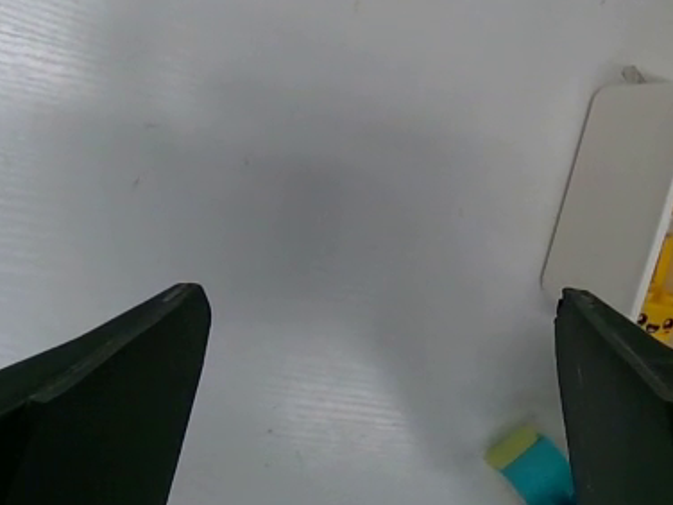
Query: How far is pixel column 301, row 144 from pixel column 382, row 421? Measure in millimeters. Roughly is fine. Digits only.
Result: 160
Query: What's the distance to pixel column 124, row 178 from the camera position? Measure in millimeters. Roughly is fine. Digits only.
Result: 322
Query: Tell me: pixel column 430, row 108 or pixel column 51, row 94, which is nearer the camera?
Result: pixel column 51, row 94
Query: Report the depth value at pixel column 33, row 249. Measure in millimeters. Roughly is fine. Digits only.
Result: 319
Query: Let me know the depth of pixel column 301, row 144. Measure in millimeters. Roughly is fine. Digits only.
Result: 340
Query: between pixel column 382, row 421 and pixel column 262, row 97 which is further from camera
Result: pixel column 382, row 421
